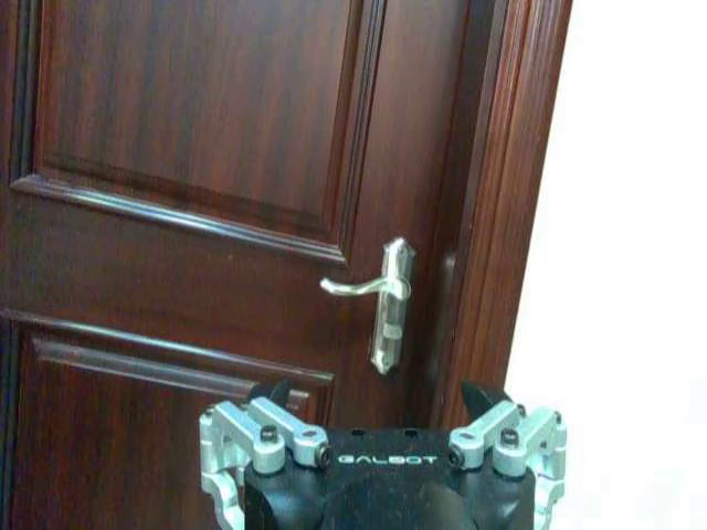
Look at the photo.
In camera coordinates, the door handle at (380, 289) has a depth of 45.2 cm.
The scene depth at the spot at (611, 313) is 42.1 cm.
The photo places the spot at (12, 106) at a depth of 43.9 cm.
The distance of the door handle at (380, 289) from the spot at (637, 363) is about 31.8 cm.
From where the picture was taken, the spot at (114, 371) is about 47.7 cm away.
